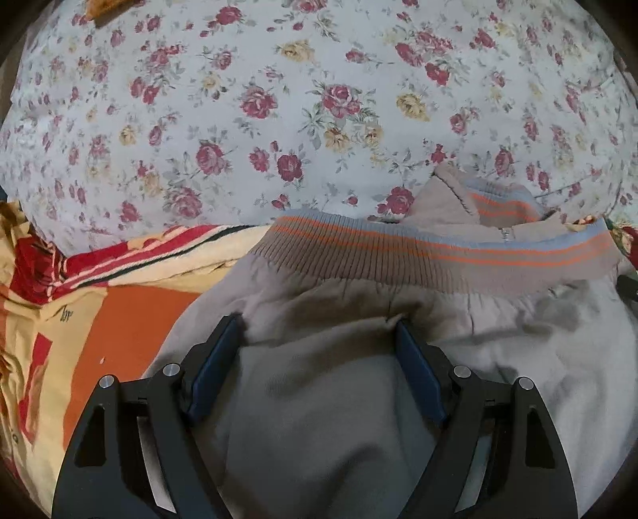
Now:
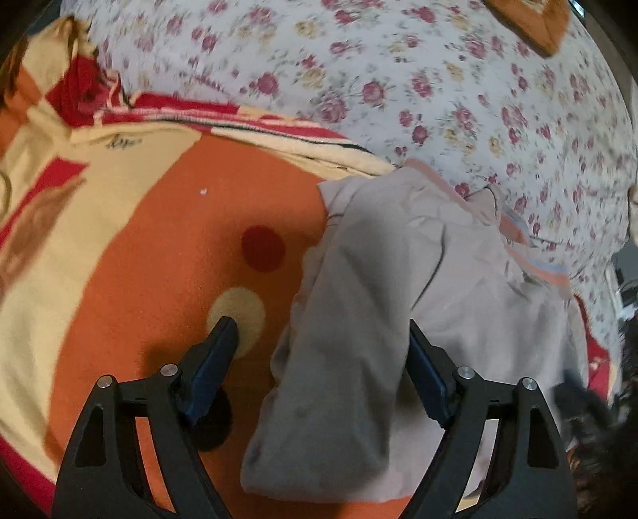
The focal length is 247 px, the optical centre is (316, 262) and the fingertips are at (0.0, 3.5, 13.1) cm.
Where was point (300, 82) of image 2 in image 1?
[146, 195]
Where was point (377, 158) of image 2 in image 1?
[258, 229]
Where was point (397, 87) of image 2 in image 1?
[229, 130]
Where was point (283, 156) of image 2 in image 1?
[162, 284]
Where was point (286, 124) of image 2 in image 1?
[161, 242]
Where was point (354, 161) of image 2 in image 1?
[229, 252]
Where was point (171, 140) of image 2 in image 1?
[87, 307]
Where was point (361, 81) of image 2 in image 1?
[191, 154]
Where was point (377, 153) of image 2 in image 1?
[256, 222]
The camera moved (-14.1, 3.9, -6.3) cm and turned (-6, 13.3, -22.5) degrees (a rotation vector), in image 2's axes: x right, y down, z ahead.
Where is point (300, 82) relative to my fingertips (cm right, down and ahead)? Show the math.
Match in image 1: (146, 195)
Lens distortion: too large to triangulate
Estimated depth ≈ 20.4 cm
Right of the camera ≈ -1.6 cm
Down from the camera ≈ -18.4 cm
Offset = (right, down, depth) − fingertips = (-1.6, -18.4, 20.4) − (0.0, 3.5, 13.1) = (-1.6, -21.9, 7.3) cm
Between the fingers? no
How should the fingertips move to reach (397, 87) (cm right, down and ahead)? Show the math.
Match in image 1: (229, 130)
Lens distortion: too large to triangulate
Estimated depth ≈ 20.3 cm
Right of the camera ≈ 8.7 cm
Down from the camera ≈ -18.5 cm
Offset = (right, down, depth) − fingertips = (8.7, -18.5, 20.3) − (0.0, 3.5, 13.1) = (8.7, -22.0, 7.2) cm
Between the fingers? no
